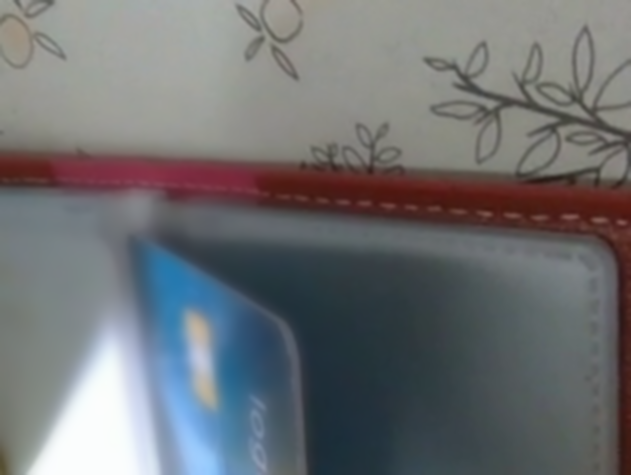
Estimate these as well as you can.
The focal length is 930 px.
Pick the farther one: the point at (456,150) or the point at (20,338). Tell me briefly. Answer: Probably the point at (20,338).
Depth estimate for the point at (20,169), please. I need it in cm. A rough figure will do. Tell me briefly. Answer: That's 15 cm.
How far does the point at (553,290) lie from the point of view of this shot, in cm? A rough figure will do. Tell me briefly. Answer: Its depth is about 9 cm.
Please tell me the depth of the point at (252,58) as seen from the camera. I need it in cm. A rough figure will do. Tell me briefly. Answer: Around 11 cm.
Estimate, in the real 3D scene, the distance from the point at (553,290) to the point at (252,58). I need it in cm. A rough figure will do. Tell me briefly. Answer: Around 5 cm.
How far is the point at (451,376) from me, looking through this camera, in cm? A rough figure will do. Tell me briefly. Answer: It's about 10 cm away.
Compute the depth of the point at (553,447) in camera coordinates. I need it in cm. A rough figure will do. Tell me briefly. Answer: It's about 10 cm away.
